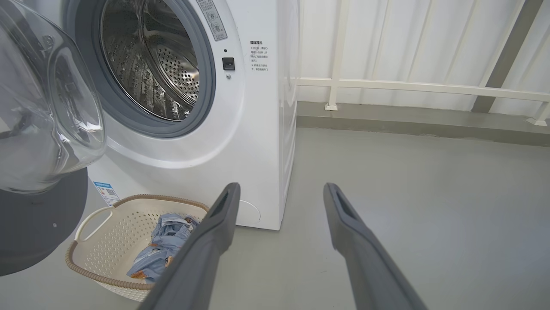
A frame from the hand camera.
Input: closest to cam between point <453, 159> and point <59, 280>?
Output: point <59, 280>
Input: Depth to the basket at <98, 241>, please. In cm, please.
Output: 47.4 centimetres
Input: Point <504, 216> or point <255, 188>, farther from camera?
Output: point <504, 216>
